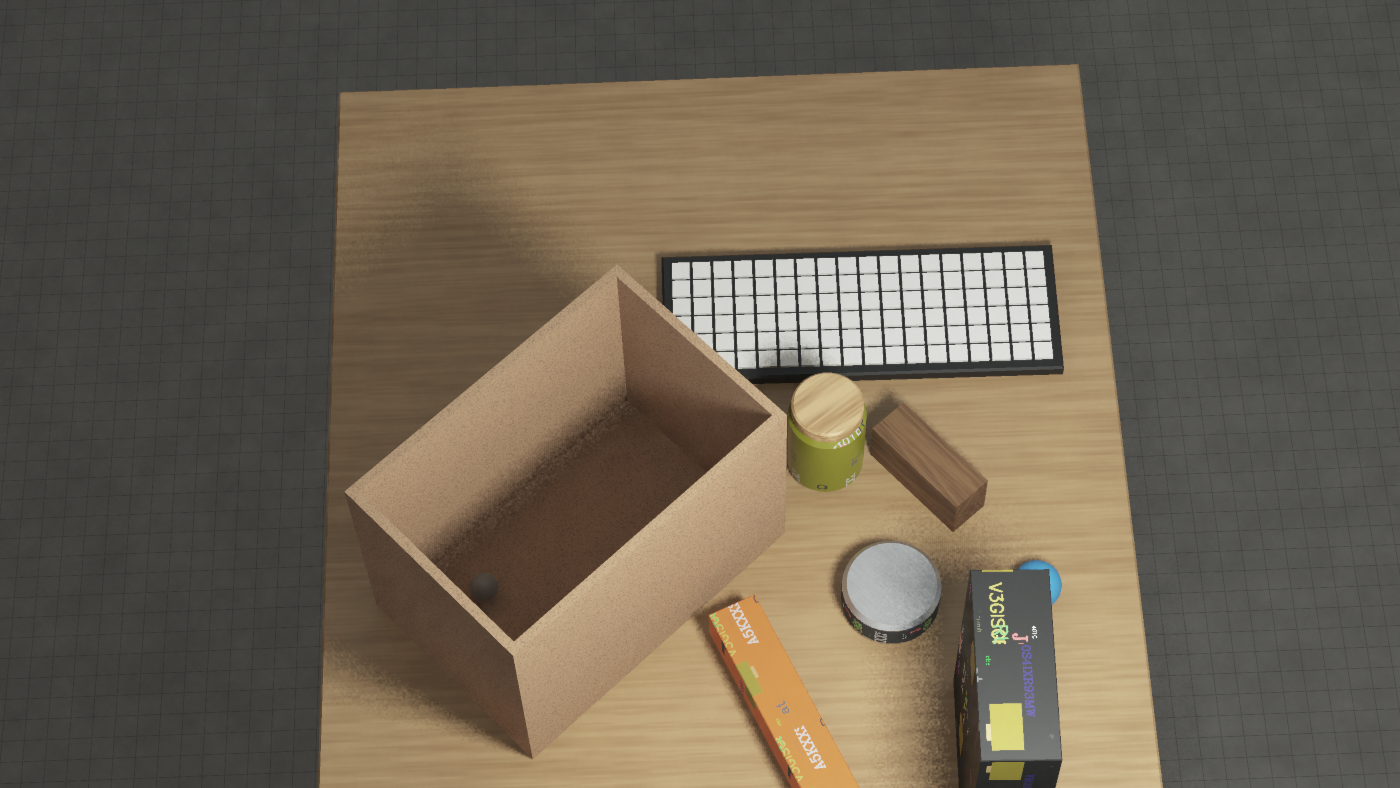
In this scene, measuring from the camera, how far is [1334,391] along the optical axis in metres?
3.62

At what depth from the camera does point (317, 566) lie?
138.95 inches

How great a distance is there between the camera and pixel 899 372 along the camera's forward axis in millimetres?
2590

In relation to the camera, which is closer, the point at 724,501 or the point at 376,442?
the point at 724,501

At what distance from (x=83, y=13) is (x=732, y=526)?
6.073 ft

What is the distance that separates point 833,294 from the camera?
262.5cm

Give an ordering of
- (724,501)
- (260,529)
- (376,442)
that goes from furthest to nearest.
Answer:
1. (260,529)
2. (376,442)
3. (724,501)

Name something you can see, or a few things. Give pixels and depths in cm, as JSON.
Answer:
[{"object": "box", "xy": [1007, 683], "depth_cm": 221.9}, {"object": "jar", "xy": [826, 432], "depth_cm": 245.5}]

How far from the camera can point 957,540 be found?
2.52 meters

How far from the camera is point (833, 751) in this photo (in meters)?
2.39

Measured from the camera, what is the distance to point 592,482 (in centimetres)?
255.4

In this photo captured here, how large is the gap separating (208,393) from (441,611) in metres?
1.39

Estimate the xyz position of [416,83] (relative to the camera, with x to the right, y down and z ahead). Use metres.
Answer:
(-0.379, -0.415, 3.865)

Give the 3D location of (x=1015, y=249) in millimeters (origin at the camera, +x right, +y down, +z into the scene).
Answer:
(289, -132, 2648)

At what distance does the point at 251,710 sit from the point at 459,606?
1239 millimetres

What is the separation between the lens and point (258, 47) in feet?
12.79

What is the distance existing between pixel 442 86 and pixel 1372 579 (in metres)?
1.37

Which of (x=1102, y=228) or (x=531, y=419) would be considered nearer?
(x=531, y=419)
